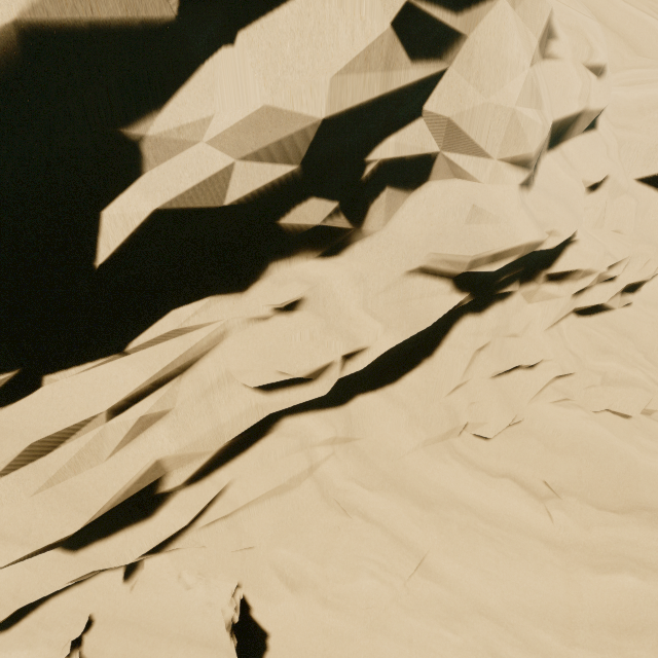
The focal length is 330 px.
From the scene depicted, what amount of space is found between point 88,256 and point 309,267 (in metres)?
3.05

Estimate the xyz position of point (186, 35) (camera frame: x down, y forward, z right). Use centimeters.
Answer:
(-302, 338, -146)

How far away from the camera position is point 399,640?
7.39 meters

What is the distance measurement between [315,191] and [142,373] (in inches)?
145

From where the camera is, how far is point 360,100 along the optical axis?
3814mm

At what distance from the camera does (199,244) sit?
4656 millimetres

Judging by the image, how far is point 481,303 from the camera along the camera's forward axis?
745 cm

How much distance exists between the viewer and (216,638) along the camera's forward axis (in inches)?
273

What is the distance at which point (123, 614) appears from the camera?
7465 mm

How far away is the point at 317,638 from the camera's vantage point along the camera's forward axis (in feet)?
25.4

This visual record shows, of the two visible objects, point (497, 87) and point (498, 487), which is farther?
point (498, 487)

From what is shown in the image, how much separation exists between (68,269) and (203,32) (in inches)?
117

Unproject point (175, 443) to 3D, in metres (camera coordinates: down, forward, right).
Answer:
(1.96, 5.62, -2.63)

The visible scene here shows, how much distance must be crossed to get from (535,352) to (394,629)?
24.5 feet

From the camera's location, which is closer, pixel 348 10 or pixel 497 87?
pixel 348 10

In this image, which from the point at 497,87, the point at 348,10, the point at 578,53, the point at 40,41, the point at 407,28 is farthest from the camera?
the point at 578,53

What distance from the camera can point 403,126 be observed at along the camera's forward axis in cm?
453

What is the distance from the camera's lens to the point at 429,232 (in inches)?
213

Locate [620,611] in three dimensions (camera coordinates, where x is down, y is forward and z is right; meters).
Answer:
(6.66, 7.77, 6.88)

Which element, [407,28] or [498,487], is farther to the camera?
[498,487]

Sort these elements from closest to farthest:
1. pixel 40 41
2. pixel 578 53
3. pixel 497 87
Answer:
pixel 40 41
pixel 497 87
pixel 578 53

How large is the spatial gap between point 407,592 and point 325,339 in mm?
6693

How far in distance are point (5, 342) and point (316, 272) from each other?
427 centimetres
